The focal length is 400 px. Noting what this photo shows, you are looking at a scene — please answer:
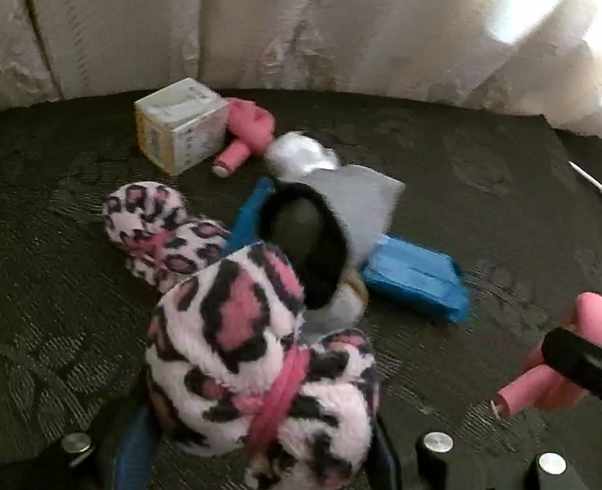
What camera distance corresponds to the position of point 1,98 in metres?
0.250

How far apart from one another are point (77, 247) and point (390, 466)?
0.223 metres

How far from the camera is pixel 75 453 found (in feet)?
0.217

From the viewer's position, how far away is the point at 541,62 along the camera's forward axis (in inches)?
14.53

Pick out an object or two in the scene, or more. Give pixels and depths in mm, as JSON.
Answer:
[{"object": "pink leopard-print plush slipper", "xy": [252, 375], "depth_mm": 83}, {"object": "box", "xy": [179, 124], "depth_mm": 240}]

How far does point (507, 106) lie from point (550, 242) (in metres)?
0.188

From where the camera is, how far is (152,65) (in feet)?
0.927

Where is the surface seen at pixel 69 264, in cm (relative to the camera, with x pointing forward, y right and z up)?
(21.6, -14.1, -1.1)

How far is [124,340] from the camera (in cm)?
20.4

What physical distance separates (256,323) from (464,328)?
0.224 metres

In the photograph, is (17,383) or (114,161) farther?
(114,161)

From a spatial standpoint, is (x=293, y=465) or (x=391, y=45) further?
(x=391, y=45)

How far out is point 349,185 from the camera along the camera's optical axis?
0.190m

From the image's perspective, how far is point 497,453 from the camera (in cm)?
22.2

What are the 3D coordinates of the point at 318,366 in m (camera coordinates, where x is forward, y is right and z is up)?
(0.089, 0.004, -0.028)

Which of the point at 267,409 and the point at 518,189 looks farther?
the point at 518,189

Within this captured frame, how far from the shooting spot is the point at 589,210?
0.398m

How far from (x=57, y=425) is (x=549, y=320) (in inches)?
14.46
